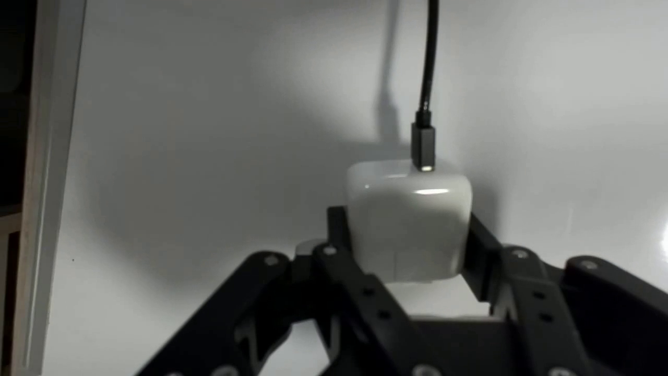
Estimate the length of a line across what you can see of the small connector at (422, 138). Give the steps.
Actual size ≈ 2.3 cm
Endpoints: (422, 110), (422, 171)
Apparent size = 171 - 110 = 61 px
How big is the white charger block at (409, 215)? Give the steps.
Actual size ≈ 4.9 cm
Endpoints: (408, 159), (411, 280)
Apparent size = √((411 - 408)² + (280 - 159)²) = 121 px
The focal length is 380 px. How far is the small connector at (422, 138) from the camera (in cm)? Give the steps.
Depth = focal length · actual size / apparent size = 380 · 2.3 / 61 = 14.3 cm
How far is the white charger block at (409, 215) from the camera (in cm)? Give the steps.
Depth = focal length · actual size / apparent size = 380 · 4.9 / 121 = 15.4 cm
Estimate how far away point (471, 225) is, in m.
0.150
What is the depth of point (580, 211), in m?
0.164
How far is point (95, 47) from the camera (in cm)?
20.7
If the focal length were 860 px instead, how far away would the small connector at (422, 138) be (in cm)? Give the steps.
Depth = focal length · actual size / apparent size = 860 · 2.3 / 61 = 32.4 cm
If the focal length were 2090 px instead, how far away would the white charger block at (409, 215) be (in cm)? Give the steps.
Depth = focal length · actual size / apparent size = 2090 · 4.9 / 121 = 84.6 cm
